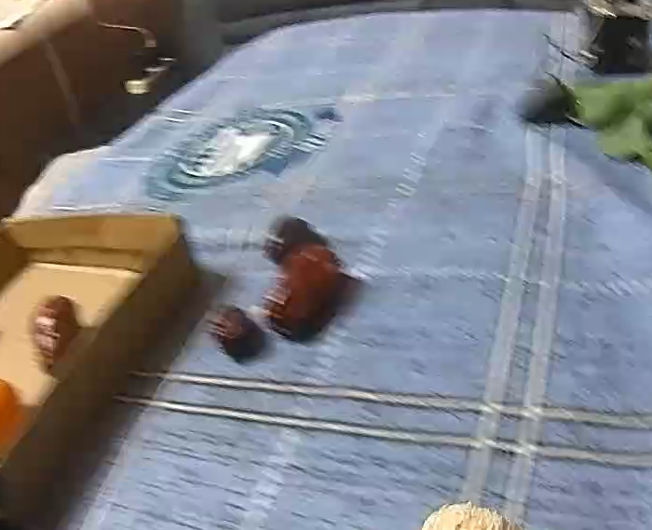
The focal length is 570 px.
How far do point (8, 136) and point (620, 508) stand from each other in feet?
5.236

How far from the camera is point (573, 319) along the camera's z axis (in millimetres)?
211

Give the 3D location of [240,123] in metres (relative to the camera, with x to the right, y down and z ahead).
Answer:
(-0.075, -0.122, 0.478)

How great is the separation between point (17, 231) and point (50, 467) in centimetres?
22.0

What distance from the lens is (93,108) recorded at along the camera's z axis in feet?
5.135

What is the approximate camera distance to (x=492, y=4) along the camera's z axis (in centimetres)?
115.7

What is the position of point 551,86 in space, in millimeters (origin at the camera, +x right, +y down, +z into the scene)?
(139, -124, 344)

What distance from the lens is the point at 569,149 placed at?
0.317 meters

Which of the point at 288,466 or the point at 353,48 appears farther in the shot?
the point at 353,48

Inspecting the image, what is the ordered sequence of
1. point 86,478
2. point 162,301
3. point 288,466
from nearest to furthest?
point 288,466 → point 86,478 → point 162,301

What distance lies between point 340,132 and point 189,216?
0.121m

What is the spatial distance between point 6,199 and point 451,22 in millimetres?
961

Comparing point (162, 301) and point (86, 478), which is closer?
point (86, 478)

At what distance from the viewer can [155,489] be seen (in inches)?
7.98

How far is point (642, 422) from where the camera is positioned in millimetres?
166

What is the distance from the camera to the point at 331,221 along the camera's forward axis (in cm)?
31.2

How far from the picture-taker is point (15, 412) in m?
0.242

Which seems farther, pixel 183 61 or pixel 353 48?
pixel 183 61

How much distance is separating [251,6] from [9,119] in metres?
0.697

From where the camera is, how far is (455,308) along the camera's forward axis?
0.763 ft

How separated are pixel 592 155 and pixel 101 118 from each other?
4.909 feet

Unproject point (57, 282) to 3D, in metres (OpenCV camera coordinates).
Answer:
(-0.179, 0.002, 0.353)

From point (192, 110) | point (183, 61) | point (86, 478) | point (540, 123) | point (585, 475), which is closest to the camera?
point (585, 475)
